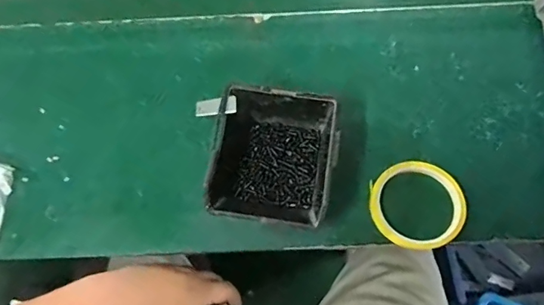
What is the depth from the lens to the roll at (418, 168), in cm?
46.3
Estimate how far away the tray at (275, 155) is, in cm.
45.2
